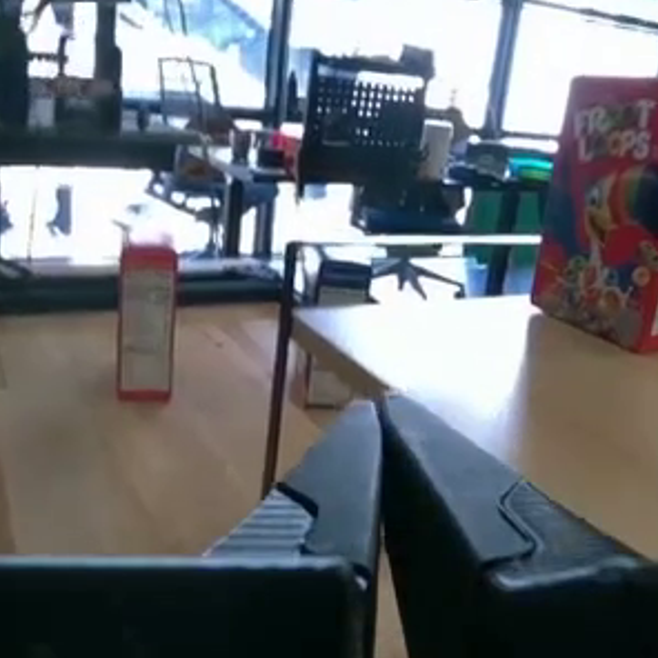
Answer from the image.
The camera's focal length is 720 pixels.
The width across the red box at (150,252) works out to four centimetres.
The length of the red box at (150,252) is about thirteen centimetres.
